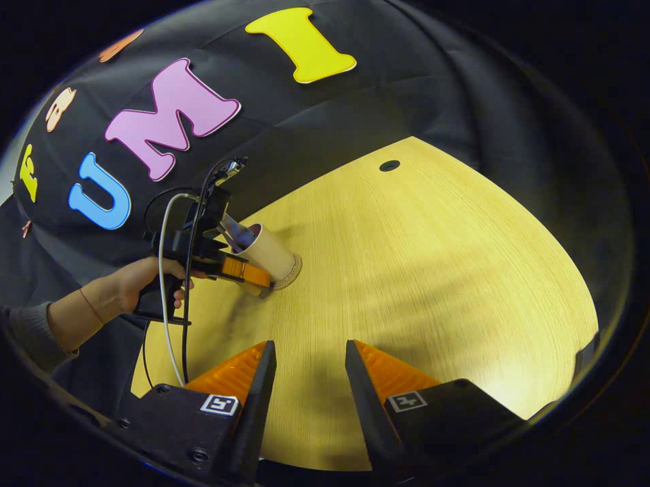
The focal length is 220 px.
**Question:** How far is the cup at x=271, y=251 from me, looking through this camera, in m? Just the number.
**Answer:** 0.347

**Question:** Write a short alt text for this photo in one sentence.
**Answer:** A hand holds a gripper with orange fingers near a cup on a light wooden table, with colourful letters on black cloth behind.

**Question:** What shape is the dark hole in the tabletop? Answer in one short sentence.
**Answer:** The hole in the tabletop is round.

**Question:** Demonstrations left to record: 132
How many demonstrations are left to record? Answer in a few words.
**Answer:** 132 demonstrations

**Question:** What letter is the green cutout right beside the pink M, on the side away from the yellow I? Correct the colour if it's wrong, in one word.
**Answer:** Blue

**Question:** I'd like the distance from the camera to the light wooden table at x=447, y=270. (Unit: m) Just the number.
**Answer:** 0.236

